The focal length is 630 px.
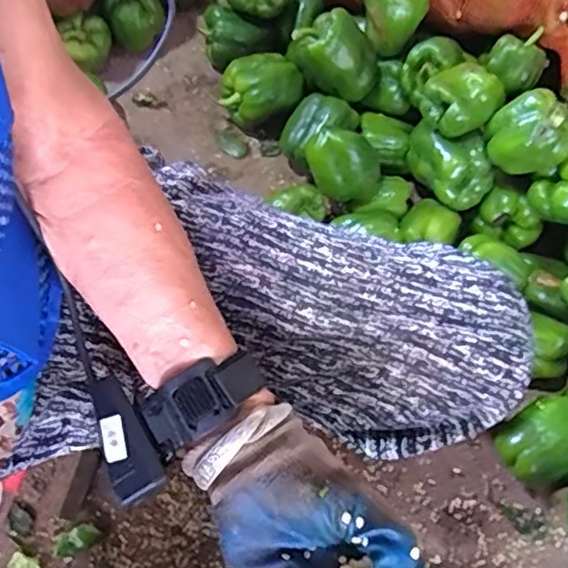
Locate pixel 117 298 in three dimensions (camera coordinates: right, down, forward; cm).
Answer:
(-9.5, 0.8, 35.5)

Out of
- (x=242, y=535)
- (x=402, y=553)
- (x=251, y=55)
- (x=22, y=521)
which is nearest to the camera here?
(x=402, y=553)

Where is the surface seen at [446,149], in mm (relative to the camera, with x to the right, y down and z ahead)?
(193, -161, 768)

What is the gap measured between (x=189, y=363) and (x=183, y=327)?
0.067 ft

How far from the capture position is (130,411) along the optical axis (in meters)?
0.360

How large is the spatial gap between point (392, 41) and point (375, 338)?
53.6 cm

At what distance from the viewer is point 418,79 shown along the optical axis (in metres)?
0.797

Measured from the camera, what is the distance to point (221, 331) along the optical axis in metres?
0.367

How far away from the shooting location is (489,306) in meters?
0.416

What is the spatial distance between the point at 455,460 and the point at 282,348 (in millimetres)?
443

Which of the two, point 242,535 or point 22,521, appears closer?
point 242,535

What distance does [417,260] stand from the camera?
0.424m

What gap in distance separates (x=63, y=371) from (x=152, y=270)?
4.24 inches

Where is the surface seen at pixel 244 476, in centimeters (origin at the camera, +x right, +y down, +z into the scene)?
(-2.1, 10.1, 33.7)

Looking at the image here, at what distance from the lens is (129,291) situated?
13.90 inches

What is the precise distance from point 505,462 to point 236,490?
519 mm

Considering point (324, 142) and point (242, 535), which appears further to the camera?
point (324, 142)

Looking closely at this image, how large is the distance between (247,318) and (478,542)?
19.44 inches

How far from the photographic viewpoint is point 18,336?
1.064 feet

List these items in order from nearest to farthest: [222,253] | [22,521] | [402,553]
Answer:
[402,553]
[222,253]
[22,521]

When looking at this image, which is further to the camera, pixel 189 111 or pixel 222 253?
pixel 189 111

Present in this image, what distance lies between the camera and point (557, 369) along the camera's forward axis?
30.03 inches

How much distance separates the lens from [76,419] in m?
0.440
